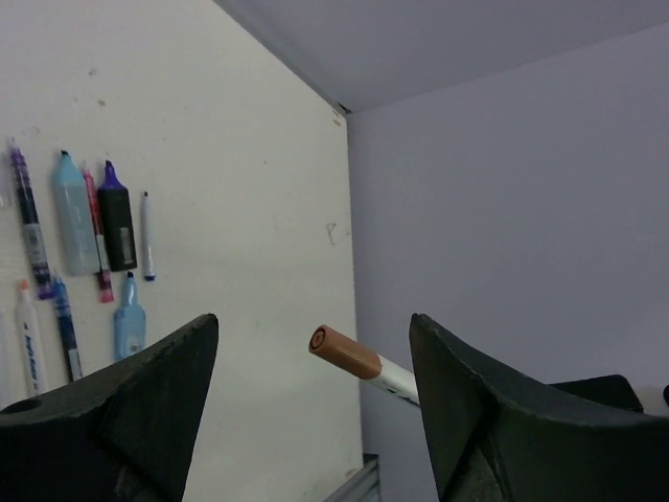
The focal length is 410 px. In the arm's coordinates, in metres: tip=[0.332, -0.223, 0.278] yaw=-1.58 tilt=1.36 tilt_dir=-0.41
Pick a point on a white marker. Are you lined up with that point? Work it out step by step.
White marker: pixel (26, 314)
Spot straight below the gripper: (318, 321)
Gap right in the image ≈ 0.022 m (measured in the arm's xy plane; from this camera angle, the point appears left of the landing spot)
Gap up in the image ≈ 0.021 m
Image right, in the arm's axes = (cos(yaw), sin(yaw)) = (cos(-1.58), sin(-1.58)) = (-0.009, -1.000)
Image up, in the arm's axes = (-sin(yaw), cos(yaw)) = (1.000, -0.009)
Move = gap right × image right + gap up × image up = 0.022 × (-0.009, -1.000) + 0.021 × (1.000, -0.009) = (0.021, -0.022) m
Goal = tip + move = (0.332, -0.223) + (0.021, -0.022) = (0.353, -0.245) m
Length of the move = √(0.021² + (-0.022)²) = 0.030 m
Lined up (within 0.02 m)? 0.030 ≥ 0.02, so no
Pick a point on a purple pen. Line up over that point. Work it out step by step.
Purple pen: pixel (33, 237)
Spot straight below the gripper: (318, 321)
Gap right in the image ≈ 0.015 m (measured in the arm's xy plane; from this camera angle, the point appears left of the landing spot)
Gap up in the image ≈ 0.077 m
Image right, in the arm's axes = (cos(yaw), sin(yaw)) = (cos(-1.58), sin(-1.58)) = (-0.009, -1.000)
Image up, in the arm's axes = (-sin(yaw), cos(yaw)) = (1.000, -0.009)
Move = gap right × image right + gap up × image up = 0.015 × (-0.009, -1.000) + 0.077 × (1.000, -0.009) = (0.077, -0.016) m
Goal = tip + move = (0.332, -0.223) + (0.077, -0.016) = (0.409, -0.239) m
Length of the move = √(0.077² + (-0.016)²) = 0.079 m
Lined up before the move (within 0.02 m)? 0.079 ≥ 0.02, so no
